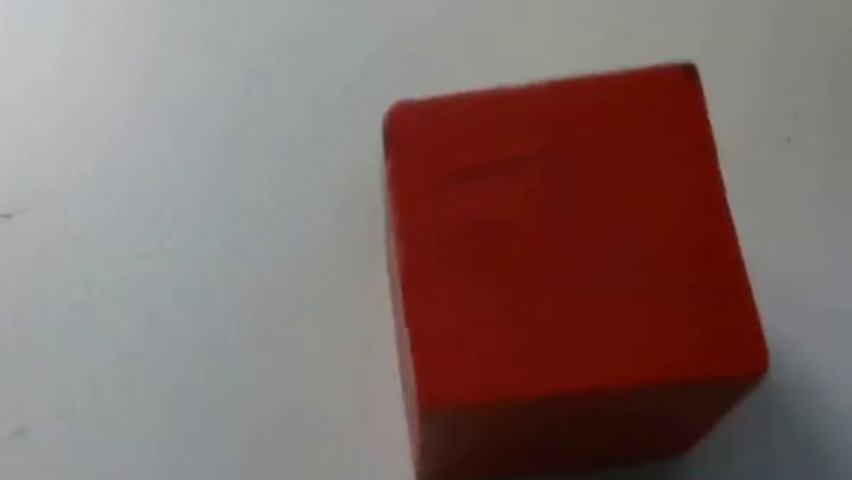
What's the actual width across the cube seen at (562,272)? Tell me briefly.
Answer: Close to 4.9 cm.
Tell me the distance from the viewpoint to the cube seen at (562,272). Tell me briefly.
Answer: Roughly 14.9 cm from the viewpoint.
